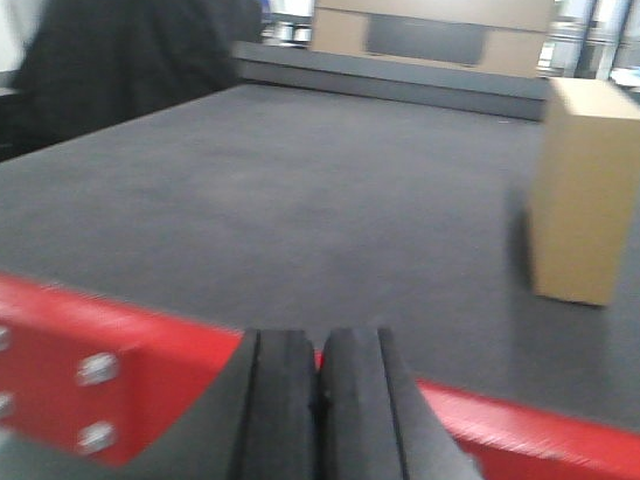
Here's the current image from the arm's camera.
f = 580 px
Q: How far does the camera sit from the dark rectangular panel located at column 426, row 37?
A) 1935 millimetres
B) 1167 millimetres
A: B
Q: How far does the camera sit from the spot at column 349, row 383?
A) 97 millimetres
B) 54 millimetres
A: A
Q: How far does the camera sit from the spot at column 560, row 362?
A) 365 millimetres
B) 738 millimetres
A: A
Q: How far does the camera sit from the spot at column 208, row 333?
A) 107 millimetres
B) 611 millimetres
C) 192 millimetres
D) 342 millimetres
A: D
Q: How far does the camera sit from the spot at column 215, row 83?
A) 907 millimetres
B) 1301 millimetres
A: B
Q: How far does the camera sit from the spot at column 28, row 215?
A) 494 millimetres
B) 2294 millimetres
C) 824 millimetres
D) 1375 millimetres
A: A
